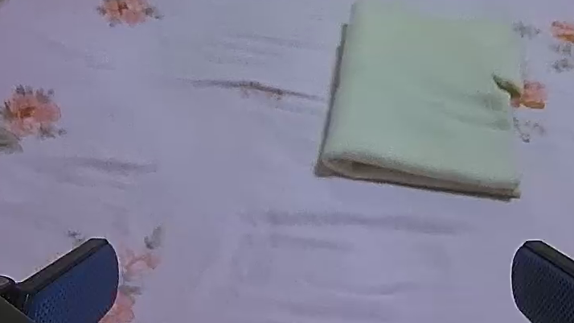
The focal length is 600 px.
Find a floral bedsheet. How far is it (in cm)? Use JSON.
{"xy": [173, 43], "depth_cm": 68.9}
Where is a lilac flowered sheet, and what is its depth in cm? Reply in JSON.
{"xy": [12, 27], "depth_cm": 67.5}
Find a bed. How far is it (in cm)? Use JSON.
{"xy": [189, 188], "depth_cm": 51.4}
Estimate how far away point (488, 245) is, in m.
0.471
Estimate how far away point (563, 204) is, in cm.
50.7
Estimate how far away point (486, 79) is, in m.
0.666
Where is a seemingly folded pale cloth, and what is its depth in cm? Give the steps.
Pixel: (426, 100)
Endpoints: (332, 83), (512, 107)
Size in pixels = sqrt((512 - 332)^2 + (107 - 83)^2) = 182 px
Real size ≈ 19.6 cm
Distance from the camera = focal length * real size / size in pixels = 600 * 19.6 / 182 = 64.6 cm
